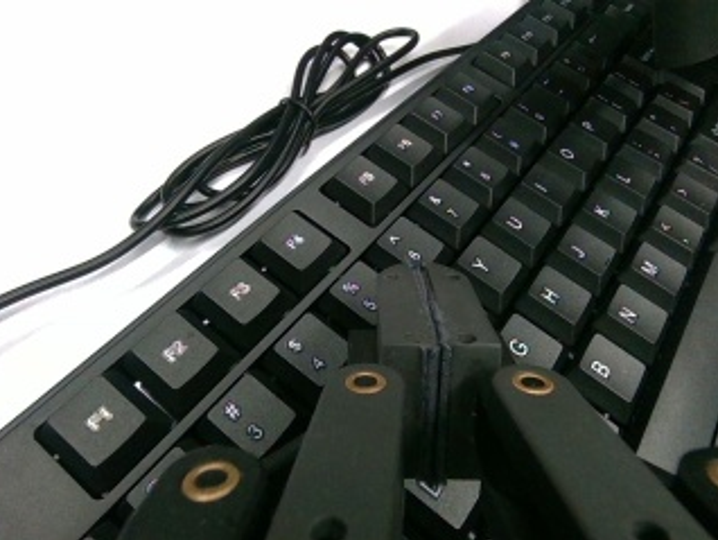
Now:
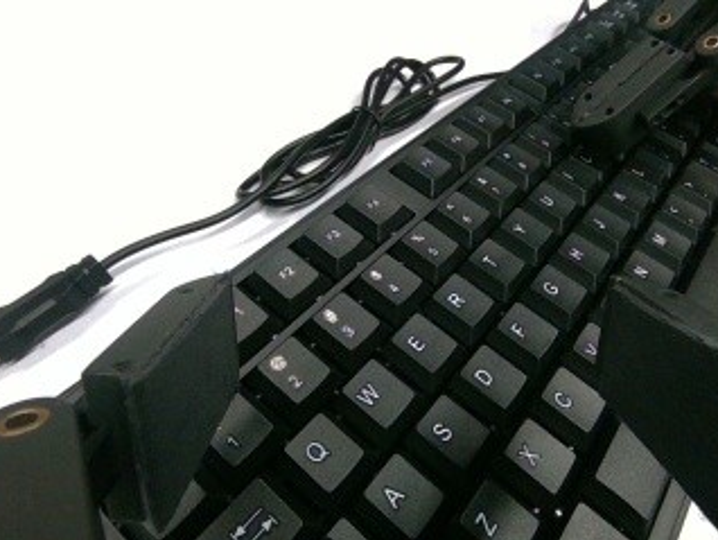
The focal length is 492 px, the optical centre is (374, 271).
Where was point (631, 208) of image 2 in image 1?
[615, 228]
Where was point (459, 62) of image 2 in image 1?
[413, 36]
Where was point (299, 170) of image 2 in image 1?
[211, 185]
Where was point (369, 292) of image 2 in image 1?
[284, 369]
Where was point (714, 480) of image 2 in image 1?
on the gripper
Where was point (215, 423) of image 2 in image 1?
out of view
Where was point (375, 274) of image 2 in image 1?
[293, 344]
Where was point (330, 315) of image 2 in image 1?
[231, 409]
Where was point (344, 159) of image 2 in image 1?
[268, 168]
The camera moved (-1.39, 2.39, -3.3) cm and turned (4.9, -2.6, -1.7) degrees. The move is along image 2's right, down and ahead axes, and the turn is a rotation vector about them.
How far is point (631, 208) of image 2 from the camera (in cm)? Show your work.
Same point in image 1: (615, 228)
Lens distortion: small
With the camera's turn undone = (615, 228) rotated by (-4.9, 2.6, 1.7) degrees = (643, 277)
Parallax in y = 277 - 208 = 69 px
Pixels from centre = 277 - 271 = 6 px
Depth = (focal length × move down - pixels from centre × move ahead) / parallax = (492 × 2.39 - 6 × (-3.3)) / 69 = (1175.88 - (-19.8)) / 69 = 1195.68 / 69 = 17.3 cm
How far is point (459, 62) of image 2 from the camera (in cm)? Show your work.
Same point in image 1: (413, 36)
Lens distortion: small
With the camera's turn undone = (413, 36) rotated by (-4.9, 2.6, 1.7) degrees = (440, 86)
Parallax in y = 86 - 62 = 24 px
Pixels from centre = 86 - 271 = -185 px
Depth = (focal length × move down - pixels from centre × move ahead) / parallax = (492 × 2.39 - (-185) × (-3.3)) / 24 = (1175.88 - 610.5) / 24 = 565.38 / 24 = 23.6 cm
